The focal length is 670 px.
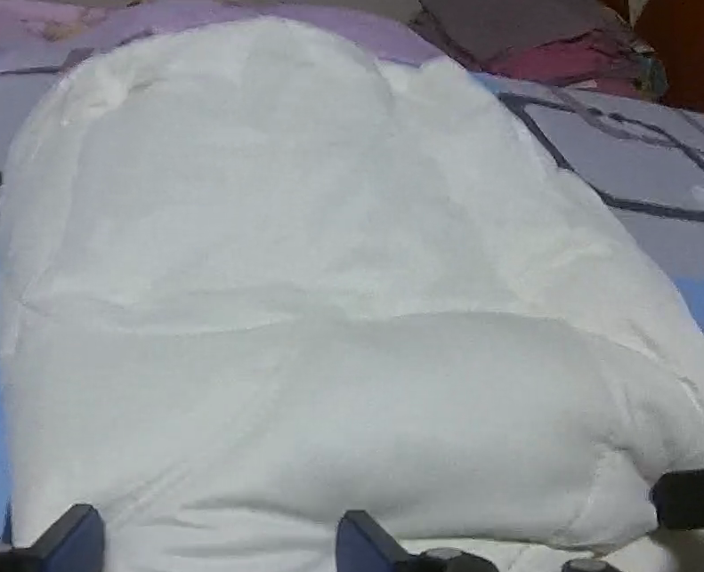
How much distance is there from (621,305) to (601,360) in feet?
0.107

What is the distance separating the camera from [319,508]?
135 millimetres

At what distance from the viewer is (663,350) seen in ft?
0.599

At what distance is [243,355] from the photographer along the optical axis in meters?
0.153

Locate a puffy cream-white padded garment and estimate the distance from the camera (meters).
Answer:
[310, 298], 0.169 meters

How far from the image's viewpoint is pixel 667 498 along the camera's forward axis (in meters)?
0.166

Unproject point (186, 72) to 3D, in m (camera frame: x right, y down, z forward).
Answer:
(-0.066, -0.091, 0.263)

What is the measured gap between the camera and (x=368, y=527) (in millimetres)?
125

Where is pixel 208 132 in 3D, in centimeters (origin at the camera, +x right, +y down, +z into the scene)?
(-4.9, -5.5, 22.6)

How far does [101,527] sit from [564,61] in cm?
163.1

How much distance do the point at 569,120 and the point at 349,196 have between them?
58.4cm

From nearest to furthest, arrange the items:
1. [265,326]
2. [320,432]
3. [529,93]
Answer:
1. [320,432]
2. [265,326]
3. [529,93]

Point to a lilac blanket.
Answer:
(149, 22)

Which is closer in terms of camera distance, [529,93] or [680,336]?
[680,336]

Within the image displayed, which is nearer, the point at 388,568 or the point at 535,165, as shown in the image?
the point at 388,568

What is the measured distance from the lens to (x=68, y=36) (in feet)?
3.290

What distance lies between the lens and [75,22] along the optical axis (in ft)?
3.456

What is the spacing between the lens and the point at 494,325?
0.169m
